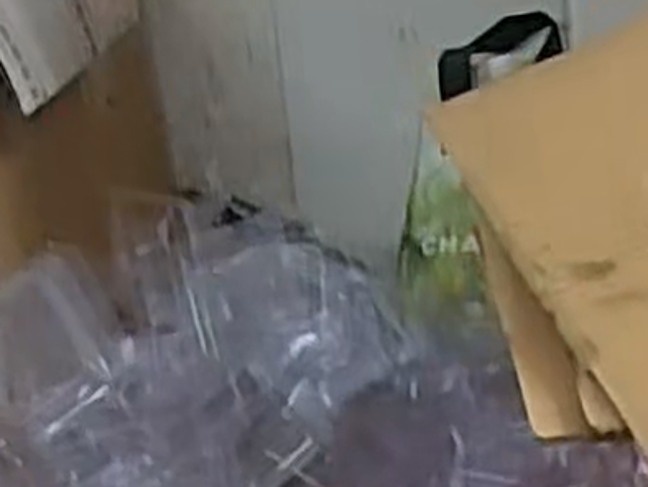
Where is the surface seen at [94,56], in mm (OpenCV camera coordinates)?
(-174, -141, 906)

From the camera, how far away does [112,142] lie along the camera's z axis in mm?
958

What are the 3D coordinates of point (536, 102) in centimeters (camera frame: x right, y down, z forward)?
(11.5, -7.6, 67.6)

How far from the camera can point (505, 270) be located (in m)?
0.570

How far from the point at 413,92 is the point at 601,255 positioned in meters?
0.513

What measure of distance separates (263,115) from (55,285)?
476mm

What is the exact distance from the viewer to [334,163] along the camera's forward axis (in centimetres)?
106.6

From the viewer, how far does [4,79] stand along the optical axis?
765 mm

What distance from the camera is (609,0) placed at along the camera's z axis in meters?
0.902

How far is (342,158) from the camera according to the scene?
1.062 m

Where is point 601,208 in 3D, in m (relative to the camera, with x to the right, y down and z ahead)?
(0.126, -0.016, 0.567)

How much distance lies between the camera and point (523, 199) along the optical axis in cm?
59.1

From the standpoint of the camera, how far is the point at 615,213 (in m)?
0.558

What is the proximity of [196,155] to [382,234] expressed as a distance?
18.6 cm

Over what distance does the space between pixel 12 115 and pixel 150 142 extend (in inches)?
10.73

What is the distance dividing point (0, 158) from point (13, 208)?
0.110 ft

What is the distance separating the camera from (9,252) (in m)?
0.778

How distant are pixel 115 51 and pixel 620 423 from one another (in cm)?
62.6
